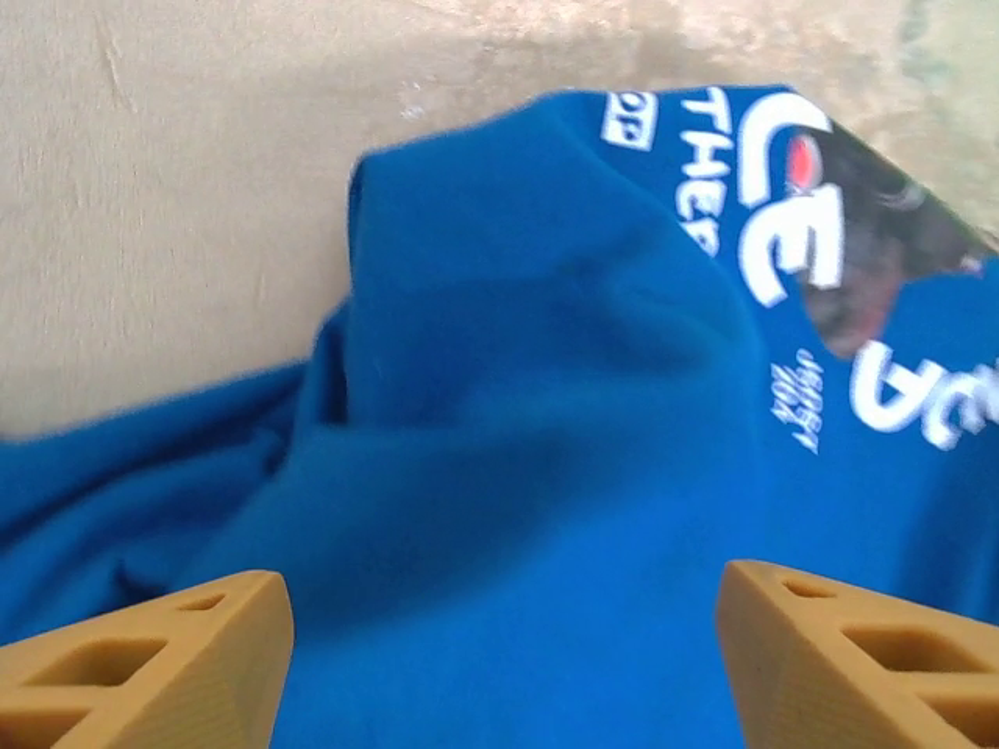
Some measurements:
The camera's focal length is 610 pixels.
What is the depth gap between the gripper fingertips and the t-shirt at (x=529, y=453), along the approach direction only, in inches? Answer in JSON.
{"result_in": 1.6}
